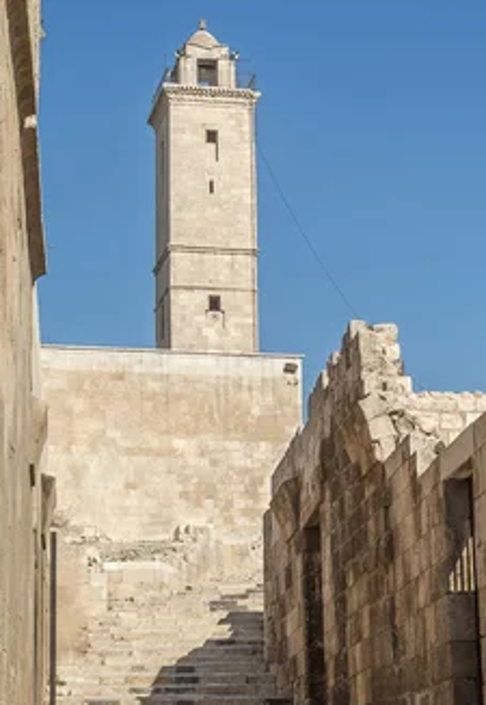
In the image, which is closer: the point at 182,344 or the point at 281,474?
the point at 281,474

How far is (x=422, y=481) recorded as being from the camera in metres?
10.6

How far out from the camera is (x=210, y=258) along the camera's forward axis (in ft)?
152

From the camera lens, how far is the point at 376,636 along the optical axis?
476 inches

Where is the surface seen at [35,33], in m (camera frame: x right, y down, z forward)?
(-1.12, -1.73, 8.45)

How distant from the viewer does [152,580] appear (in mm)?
23403

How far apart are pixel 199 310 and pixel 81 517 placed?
12219 mm

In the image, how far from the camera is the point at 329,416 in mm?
14105

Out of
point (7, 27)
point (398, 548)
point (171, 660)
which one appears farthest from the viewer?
point (171, 660)

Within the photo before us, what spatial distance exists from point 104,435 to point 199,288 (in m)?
11.5

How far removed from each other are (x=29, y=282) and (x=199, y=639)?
971 cm

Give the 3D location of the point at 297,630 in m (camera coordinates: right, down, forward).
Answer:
(0.55, 2.80, 15.65)

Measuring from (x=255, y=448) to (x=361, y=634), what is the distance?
22832 millimetres

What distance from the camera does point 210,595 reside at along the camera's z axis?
22644 millimetres

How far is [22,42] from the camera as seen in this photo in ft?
24.8

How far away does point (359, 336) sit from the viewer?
12937 mm

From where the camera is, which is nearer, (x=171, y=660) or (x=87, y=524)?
(x=171, y=660)

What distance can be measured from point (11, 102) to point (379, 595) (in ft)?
19.2

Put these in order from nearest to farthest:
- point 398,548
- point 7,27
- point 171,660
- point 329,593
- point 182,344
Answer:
point 7,27, point 398,548, point 329,593, point 171,660, point 182,344

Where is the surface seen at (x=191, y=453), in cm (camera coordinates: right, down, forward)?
(-118, 229, 3547)

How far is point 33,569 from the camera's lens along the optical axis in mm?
10890

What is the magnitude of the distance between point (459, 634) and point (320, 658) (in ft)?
17.2

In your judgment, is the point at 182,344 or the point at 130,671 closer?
the point at 130,671
